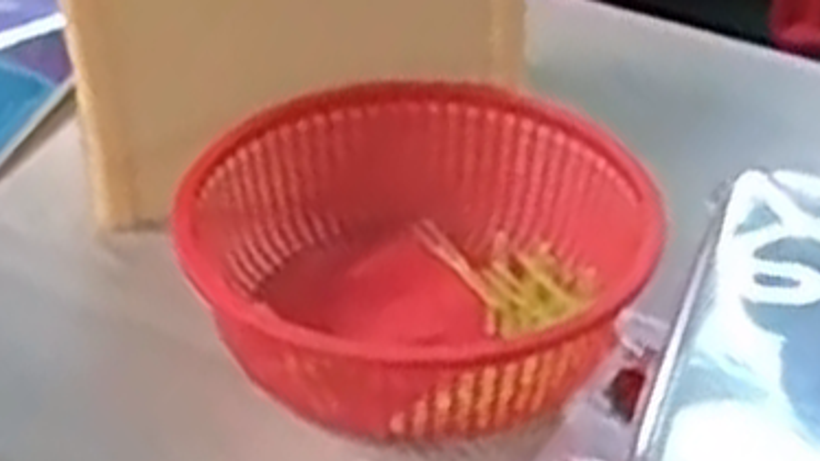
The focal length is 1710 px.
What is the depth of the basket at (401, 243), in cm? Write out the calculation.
Opposite edges: (171, 240), (665, 240)
Physical size ~ 14.7 cm
Size in pixels = 665 - 171 = 494 px
Distance = focal length * physical size / size in pixels = 1710 * 14.7 / 494 = 50.9 cm
